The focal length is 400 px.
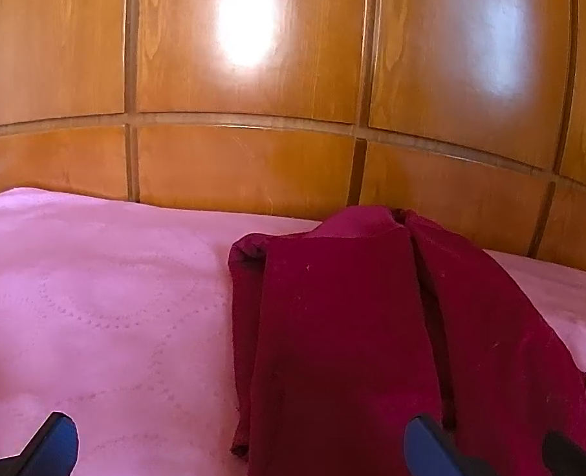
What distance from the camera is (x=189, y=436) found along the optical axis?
0.202 m

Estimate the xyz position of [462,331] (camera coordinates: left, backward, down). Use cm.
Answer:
(-13.8, -29.7, 6.9)

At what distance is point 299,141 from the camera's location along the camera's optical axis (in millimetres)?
632

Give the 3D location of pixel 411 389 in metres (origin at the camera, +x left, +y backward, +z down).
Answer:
(-0.078, -0.235, 0.092)

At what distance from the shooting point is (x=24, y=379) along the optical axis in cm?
22.4

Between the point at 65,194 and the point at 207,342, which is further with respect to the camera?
the point at 65,194

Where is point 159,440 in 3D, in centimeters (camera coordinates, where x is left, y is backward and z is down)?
(7.3, -19.5, 11.2)

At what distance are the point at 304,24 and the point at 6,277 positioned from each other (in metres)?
0.529

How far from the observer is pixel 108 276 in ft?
1.217

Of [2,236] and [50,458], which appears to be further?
[2,236]

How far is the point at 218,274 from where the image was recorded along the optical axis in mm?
400

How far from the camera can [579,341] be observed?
0.366 meters

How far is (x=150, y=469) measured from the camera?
17.3cm

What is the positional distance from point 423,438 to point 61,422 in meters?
0.094

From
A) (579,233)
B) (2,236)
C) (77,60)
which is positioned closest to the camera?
(2,236)

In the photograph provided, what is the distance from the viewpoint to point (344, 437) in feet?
0.626

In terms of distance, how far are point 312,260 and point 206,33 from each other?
16.21 inches

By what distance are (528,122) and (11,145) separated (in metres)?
0.927

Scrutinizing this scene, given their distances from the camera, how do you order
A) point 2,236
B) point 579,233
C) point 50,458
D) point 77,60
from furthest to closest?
point 579,233 > point 77,60 > point 2,236 > point 50,458

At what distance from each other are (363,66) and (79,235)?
18.81 inches

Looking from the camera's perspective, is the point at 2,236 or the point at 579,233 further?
the point at 579,233

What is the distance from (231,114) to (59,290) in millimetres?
384

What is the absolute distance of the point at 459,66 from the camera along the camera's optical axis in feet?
1.915
